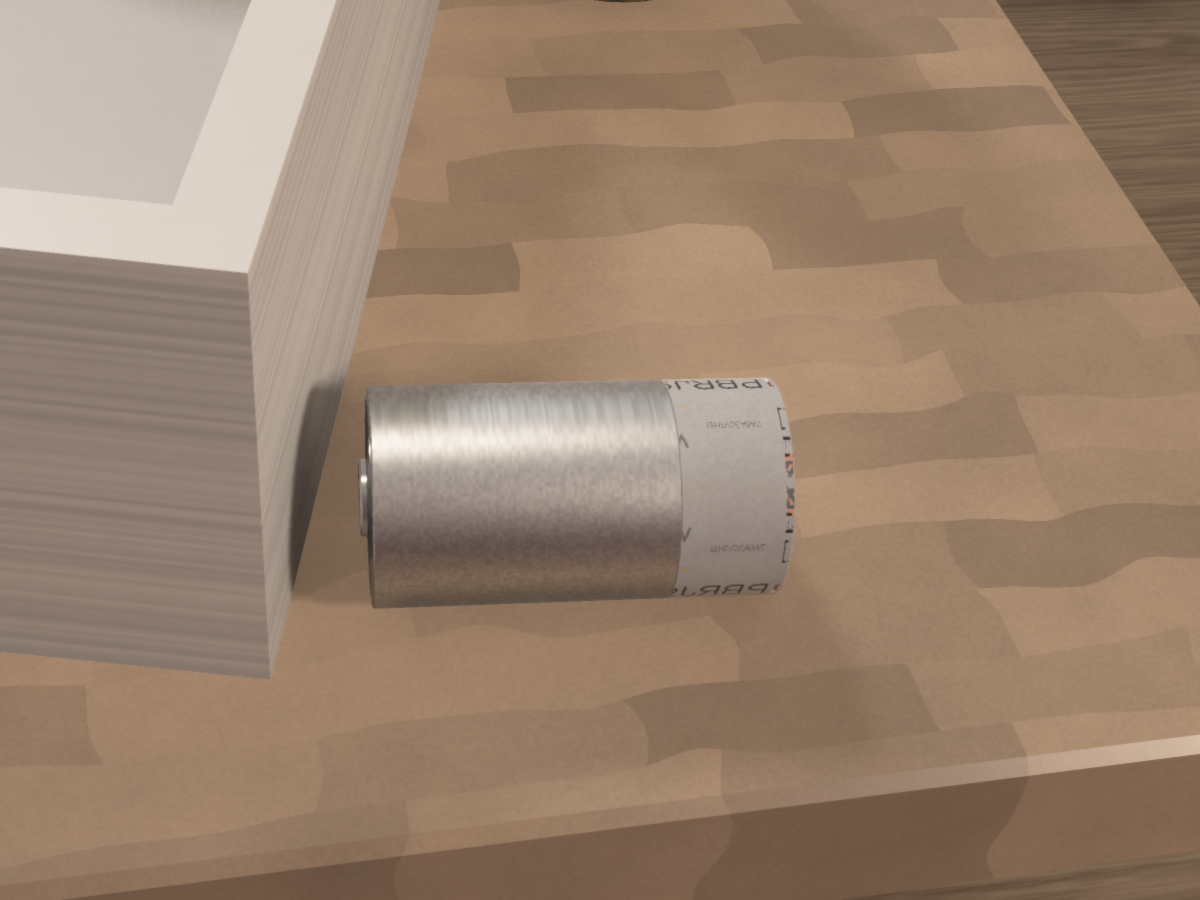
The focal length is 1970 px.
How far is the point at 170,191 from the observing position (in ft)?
1.20

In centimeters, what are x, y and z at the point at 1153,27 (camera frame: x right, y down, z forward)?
(49.8, -38.0, 177.2)

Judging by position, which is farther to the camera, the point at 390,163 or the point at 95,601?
the point at 390,163

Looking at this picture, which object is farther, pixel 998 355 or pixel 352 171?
pixel 998 355

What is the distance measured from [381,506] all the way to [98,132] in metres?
0.14

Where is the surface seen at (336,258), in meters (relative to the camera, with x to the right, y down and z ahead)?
(-0.041, -0.030, 0.309)

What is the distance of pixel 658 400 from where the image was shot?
0.29 metres

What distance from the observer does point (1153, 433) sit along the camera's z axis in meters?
0.34

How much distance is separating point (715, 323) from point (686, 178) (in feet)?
0.14

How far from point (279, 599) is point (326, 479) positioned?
35mm

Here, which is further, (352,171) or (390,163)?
(390,163)

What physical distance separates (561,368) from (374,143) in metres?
0.05

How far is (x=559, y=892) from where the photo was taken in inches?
11.11

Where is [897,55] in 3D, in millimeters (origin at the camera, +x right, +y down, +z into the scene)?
(64, -85, 425)

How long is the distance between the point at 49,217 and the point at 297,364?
0.05m

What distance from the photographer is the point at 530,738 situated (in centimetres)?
28.2

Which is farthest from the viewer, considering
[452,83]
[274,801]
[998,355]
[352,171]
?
[452,83]

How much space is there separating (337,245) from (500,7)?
13.6 cm

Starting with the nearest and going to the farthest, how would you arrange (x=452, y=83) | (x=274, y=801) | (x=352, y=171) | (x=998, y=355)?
(x=274, y=801), (x=352, y=171), (x=998, y=355), (x=452, y=83)

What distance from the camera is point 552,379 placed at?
339 mm

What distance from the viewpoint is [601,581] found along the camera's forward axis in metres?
0.29

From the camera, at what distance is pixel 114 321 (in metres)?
0.24

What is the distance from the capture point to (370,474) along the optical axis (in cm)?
27.7
